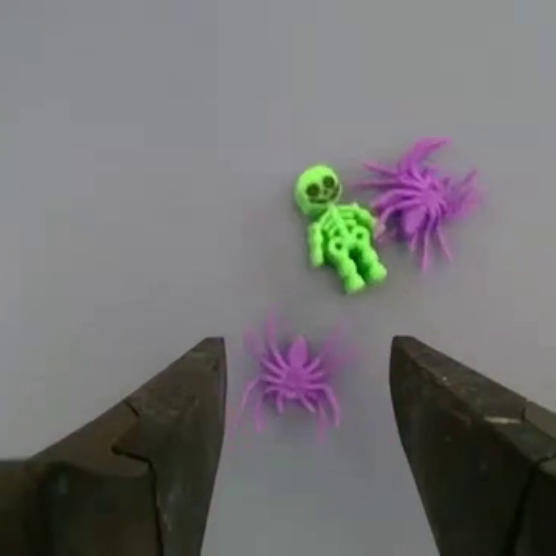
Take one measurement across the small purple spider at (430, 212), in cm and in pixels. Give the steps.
Real span ≈ 3.1 cm
Endpoints: (406, 154), (449, 258)
Span in the image = √((449 - 406)² + (258 - 154)²) = 113 px
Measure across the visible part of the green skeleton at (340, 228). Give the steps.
Real span ≈ 3.4 cm
Endpoints: (325, 166), (356, 290)
Span in the image = √((356 - 325)² + (290 - 166)²) = 128 px
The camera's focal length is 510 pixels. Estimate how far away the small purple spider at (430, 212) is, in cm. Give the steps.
Distance = focal length × real span / span in the image = 510 × 3.1 / 113 = 14.0 cm
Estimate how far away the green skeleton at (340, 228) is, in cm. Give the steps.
Distance = focal length × real span / span in the image = 510 × 3.4 / 128 = 13.5 cm
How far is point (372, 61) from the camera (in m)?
0.149
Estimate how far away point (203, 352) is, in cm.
9.3
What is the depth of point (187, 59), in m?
0.150
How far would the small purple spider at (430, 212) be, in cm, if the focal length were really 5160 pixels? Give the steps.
Distance = focal length × real span / span in the image = 5160 × 3.1 / 113 = 141.6 cm
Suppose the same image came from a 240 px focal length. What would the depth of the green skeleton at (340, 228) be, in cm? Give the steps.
Distance = focal length × real span / span in the image = 240 × 3.4 / 128 = 6.4 cm
